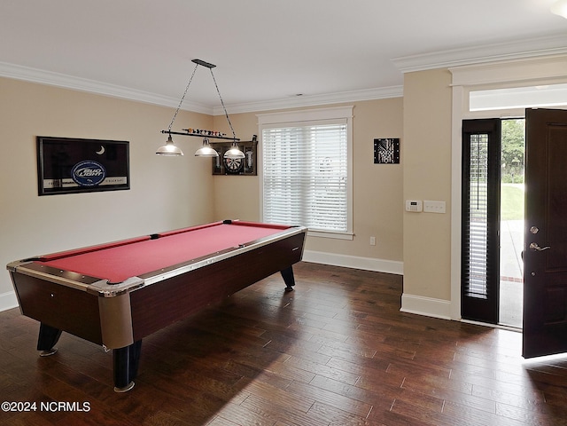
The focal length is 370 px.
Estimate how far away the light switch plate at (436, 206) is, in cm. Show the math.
Edge pixels: (423, 206), (446, 207)
Physical span ≈ 23.4 cm
Apparent span = sqrt((446 - 423)^2 + (207 - 206)^2) = 23 px
Depth = focal length * physical span / apparent span = 370 * 23.4 / 23 = 376.4 cm
